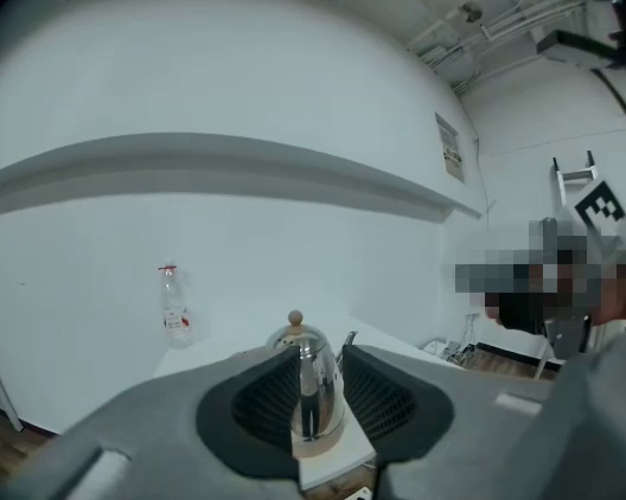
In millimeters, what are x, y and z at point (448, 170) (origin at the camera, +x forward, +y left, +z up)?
(1101, -1017, 629)

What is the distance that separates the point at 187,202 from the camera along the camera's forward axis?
0.587 m

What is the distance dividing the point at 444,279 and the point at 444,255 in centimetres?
19.5

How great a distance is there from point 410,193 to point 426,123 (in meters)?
0.538

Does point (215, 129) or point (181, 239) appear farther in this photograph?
point (181, 239)

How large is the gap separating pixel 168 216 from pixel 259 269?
15.59 inches

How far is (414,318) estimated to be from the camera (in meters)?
1.078

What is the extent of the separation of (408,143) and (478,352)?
206.1 cm

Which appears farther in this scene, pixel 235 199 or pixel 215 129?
pixel 235 199

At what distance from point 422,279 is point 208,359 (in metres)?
1.287

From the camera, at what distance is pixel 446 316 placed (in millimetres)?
1251

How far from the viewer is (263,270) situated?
0.695 metres

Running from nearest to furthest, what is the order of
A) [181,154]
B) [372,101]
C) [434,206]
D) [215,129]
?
1. [215,129]
2. [181,154]
3. [372,101]
4. [434,206]

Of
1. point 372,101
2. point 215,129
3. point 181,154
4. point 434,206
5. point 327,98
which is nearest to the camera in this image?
point 215,129

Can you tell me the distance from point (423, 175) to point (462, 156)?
0.880m

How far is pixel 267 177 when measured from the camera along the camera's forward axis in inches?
27.90

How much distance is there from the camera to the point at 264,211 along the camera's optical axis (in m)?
0.705

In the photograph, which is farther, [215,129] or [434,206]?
[434,206]

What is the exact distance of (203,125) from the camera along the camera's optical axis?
1.530 ft

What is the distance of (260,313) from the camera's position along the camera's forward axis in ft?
2.241

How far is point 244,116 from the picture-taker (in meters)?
0.519

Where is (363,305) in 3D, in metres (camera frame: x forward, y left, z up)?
(0.892, -0.266, -0.291)

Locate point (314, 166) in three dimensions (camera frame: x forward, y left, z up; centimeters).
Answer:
(75.9, -0.6, 37.1)
